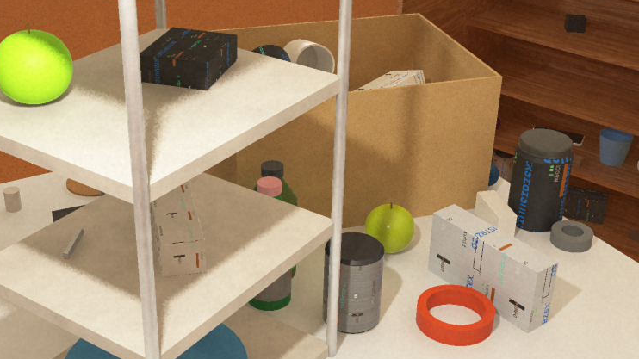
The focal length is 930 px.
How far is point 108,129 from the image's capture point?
2.762 ft

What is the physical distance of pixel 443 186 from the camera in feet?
4.682

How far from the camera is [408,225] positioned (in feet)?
4.323

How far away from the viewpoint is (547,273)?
116.1 cm

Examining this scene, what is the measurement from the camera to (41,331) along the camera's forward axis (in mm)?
1163

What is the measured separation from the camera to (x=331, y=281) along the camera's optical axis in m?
1.084

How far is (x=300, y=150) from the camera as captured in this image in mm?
1316

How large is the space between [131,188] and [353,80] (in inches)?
36.35

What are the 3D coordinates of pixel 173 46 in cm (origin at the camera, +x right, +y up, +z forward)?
(-14.8, 13.5, 94.9)

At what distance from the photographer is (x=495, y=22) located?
2609 mm

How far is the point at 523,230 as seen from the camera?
1.414 meters

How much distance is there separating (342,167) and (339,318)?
24.1 cm

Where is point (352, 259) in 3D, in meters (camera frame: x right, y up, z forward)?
(0.040, -0.097, 1.128)

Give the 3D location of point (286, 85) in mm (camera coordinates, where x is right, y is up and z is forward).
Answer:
(-33, 95, 944)

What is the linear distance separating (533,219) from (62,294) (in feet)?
2.453

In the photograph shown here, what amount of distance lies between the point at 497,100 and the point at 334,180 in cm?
45.4
